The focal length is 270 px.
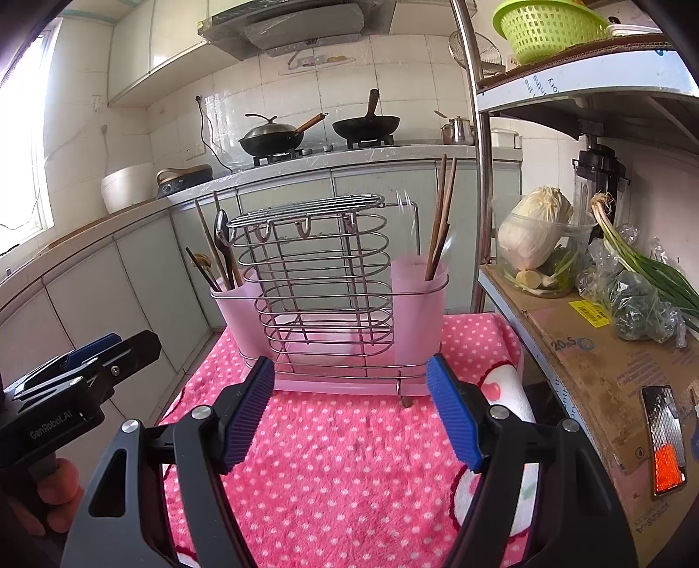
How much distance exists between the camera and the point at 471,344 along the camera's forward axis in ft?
1.23

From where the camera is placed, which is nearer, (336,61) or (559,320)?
(559,320)

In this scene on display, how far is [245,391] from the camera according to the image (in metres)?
0.09

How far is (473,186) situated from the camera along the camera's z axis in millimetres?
931

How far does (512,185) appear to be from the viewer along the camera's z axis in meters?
0.91

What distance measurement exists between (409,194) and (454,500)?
0.97 meters

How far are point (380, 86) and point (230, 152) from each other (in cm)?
98.1

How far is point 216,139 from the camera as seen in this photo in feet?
4.40

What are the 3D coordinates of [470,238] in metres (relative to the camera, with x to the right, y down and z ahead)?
(0.499, -0.208, 1.034)

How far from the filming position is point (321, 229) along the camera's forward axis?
41.33 inches

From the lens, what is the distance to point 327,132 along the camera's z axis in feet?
4.41

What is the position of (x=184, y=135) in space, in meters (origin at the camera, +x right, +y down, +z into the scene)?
(-1.110, -1.014, 1.311)

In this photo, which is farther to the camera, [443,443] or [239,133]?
[239,133]

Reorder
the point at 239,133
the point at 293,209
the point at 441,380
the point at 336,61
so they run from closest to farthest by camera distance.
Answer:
the point at 441,380 → the point at 293,209 → the point at 336,61 → the point at 239,133

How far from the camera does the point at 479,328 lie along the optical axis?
39.7 centimetres

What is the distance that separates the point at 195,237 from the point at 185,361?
58.4 cm

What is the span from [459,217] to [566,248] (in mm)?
647

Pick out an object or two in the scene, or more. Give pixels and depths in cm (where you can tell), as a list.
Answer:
- wire rack (323, 297)
- shelf post (480, 175): 49.9 cm
- pink dotted cloth (350, 459): 25.2 cm
- phone (666, 441)
